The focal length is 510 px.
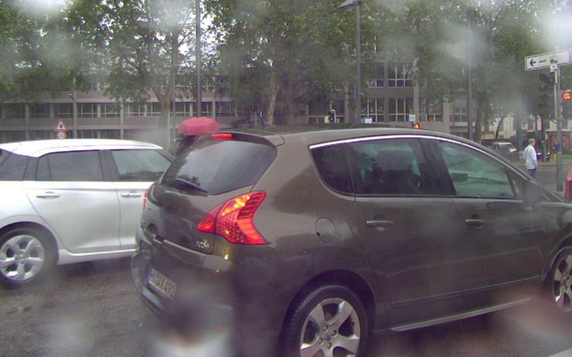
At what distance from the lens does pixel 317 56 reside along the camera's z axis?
109 feet

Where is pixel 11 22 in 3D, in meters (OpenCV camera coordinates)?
(-25.25, -13.68, 43.90)

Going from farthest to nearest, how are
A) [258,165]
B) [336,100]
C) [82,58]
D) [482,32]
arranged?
[336,100] → [482,32] → [82,58] → [258,165]

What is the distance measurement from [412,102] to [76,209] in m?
59.1

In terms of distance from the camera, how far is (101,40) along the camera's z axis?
33.2 metres

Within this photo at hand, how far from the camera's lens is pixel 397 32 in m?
48.6

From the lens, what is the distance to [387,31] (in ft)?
142

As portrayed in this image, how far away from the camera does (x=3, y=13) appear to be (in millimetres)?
42339

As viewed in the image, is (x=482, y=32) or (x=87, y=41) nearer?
(x=87, y=41)

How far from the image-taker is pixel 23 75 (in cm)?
5334

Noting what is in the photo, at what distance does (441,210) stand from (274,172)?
55.0 inches

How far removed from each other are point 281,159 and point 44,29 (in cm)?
3897

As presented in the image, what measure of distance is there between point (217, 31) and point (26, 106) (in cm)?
3108

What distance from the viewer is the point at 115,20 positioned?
3019cm

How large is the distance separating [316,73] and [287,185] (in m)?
38.4

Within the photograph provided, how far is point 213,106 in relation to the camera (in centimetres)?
6068

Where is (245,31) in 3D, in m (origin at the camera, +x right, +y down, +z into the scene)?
(-3.33, -11.60, 40.66)

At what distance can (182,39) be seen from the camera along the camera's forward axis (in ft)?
133

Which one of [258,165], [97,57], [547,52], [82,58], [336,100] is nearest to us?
[258,165]

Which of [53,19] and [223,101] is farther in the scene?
[223,101]

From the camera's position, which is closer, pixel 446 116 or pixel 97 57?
pixel 97 57

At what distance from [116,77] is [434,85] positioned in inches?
1057

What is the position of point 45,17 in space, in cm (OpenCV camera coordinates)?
(-1667, -1073, 3329)
